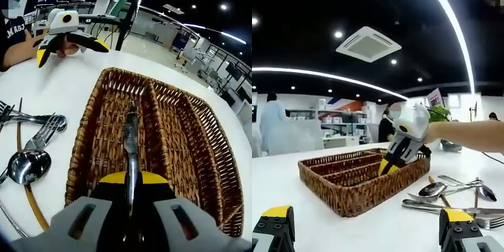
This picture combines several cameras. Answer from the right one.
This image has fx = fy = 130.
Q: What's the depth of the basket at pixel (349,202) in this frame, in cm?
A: 16.6cm
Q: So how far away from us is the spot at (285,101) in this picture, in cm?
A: 368.8cm
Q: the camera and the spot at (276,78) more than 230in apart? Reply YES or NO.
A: NO
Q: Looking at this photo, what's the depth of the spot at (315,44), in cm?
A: 211.7cm
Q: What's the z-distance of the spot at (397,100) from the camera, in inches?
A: 225.7in
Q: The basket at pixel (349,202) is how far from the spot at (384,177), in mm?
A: 79mm
